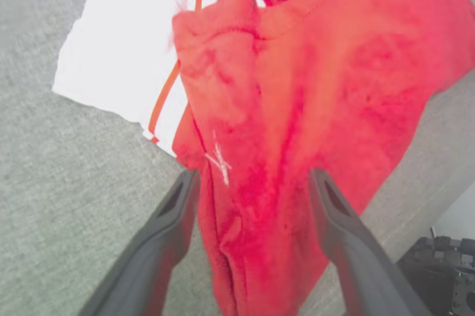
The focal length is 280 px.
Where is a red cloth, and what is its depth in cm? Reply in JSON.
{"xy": [315, 71], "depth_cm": 14.4}
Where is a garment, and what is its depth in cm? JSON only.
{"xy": [117, 75], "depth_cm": 14.7}
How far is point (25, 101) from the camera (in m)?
0.130
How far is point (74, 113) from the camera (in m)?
0.135
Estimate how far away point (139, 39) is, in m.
0.151
